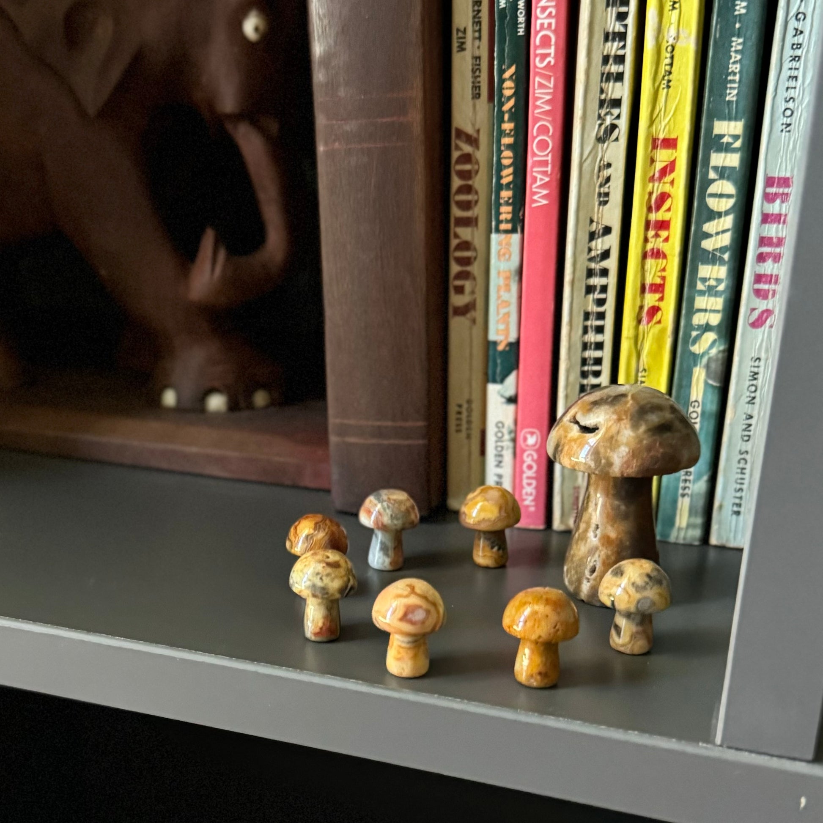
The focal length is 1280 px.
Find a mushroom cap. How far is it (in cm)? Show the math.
Pixel: (624, 434)
Edge pixels: (549, 433), (699, 440)
Apparent size = sqrt((699 - 549)**2 + (440 - 433)**2) = 150 px
Real size ~ 3.3 cm
Distance = focal length * real size / apparent size = 1280 * 3.3 / 150 = 28.2 cm
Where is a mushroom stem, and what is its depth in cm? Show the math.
Pixel: (609, 532)
Edge pixels: (574, 596), (639, 477)
Apparent size = sqrt((639 - 574)**2 + (596 - 477)**2) = 136 px
Real size ~ 3.1 cm
Distance = focal length * real size / apparent size = 1280 * 3.1 / 136 = 29.2 cm
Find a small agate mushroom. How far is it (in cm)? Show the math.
Pixel: (617, 475)
Edge pixels: (588, 602), (639, 387)
Apparent size = sqrt((639 - 588)**2 + (602 - 387)**2) = 221 px
Real size ~ 4.9 cm
Distance = focal length * real size / apparent size = 1280 * 4.9 / 221 = 28.4 cm
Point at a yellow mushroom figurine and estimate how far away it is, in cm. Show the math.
Pixel: (408, 624)
Edge pixels: (407, 676), (410, 577)
Apparent size = sqrt((410 - 407)**2 + (676 - 577)**2) = 99 px
Real size ~ 2.0 cm
Distance = focal length * real size / apparent size = 1280 * 2.0 / 99 = 25.9 cm
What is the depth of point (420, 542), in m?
0.329
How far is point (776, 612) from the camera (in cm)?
22.7
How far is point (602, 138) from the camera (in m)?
0.299
